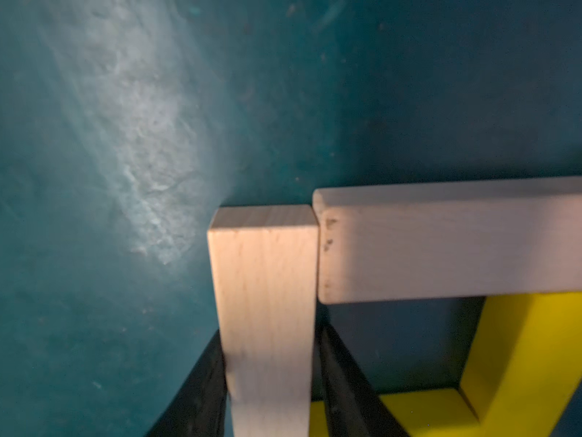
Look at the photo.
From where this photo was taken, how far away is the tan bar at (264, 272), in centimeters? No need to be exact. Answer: 7 cm
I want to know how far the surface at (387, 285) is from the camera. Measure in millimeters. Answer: 73 mm
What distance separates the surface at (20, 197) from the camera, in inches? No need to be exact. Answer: 3 in
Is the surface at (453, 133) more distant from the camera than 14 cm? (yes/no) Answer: No
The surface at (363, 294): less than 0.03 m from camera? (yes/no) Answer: No
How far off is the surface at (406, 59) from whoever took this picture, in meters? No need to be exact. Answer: 0.07 m
